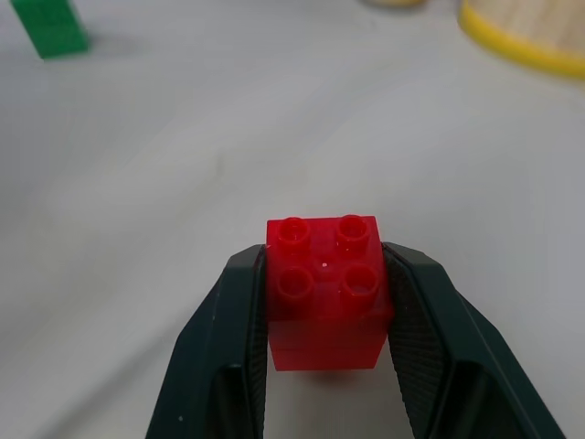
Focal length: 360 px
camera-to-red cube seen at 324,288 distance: 8.2 cm.
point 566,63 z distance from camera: 23.7 cm.
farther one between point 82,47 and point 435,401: Point 82,47.
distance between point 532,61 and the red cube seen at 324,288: 25.7 cm.
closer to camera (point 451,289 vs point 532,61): Point 451,289.
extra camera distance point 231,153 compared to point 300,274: 10.3 cm.
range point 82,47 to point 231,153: 14.9 cm.
